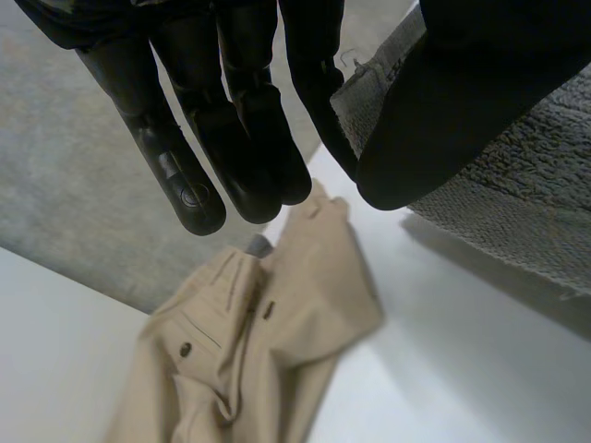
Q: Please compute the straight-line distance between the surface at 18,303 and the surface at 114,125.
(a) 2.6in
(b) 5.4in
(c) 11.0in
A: c
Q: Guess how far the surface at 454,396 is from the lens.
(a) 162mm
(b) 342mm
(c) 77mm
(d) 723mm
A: a
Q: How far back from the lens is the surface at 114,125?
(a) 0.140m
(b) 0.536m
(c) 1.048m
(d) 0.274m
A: b
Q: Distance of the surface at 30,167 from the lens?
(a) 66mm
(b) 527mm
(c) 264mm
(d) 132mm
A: b
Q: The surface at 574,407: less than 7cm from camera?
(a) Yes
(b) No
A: b
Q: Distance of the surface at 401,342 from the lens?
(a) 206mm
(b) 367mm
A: a
